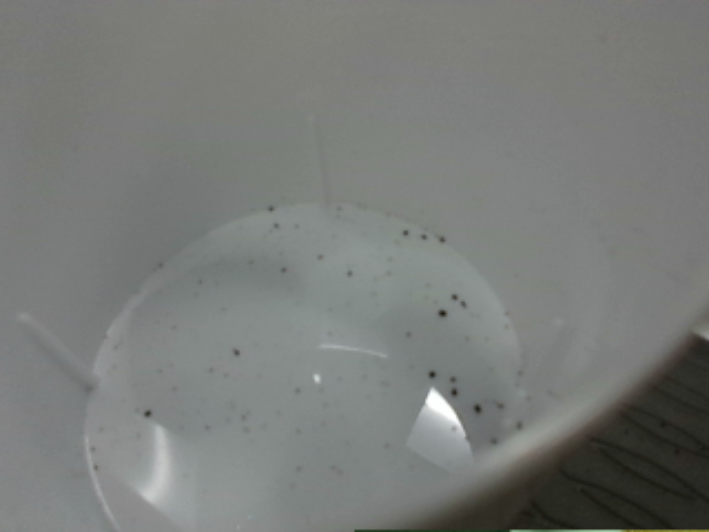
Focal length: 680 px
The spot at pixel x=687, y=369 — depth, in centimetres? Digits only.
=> 15.4
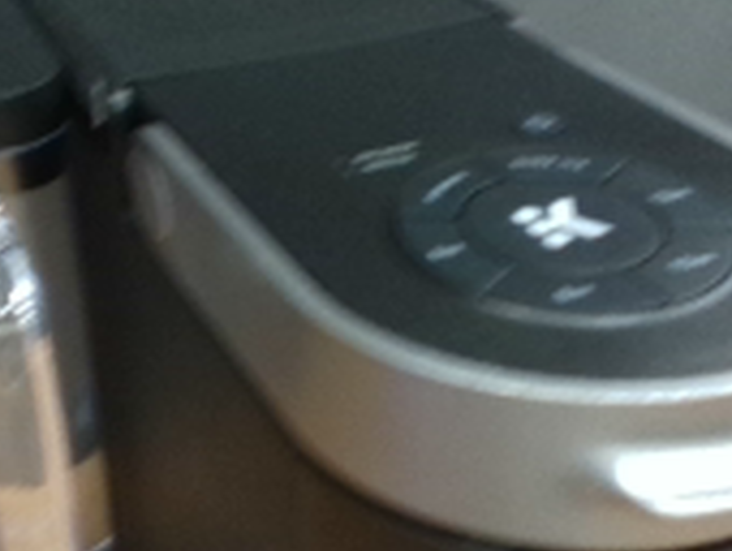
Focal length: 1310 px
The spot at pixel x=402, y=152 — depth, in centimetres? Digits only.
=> 29.3
